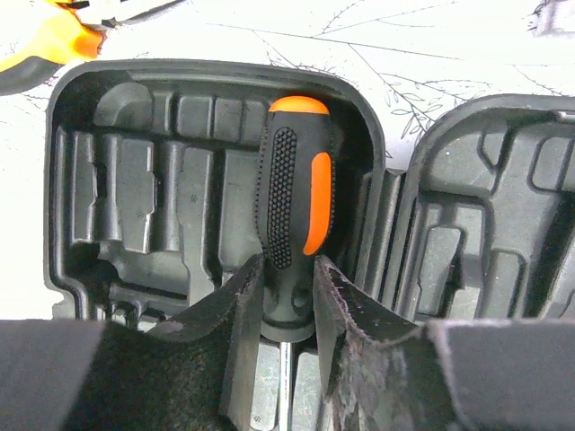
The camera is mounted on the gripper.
Relative to the jaws, the side-to-side position of the orange-and-black screwdriver is 2 millimeters to the right.
The axial distance from the jaws to the pliers is 78 millimeters.
To center on the pliers, the arm must translate left.
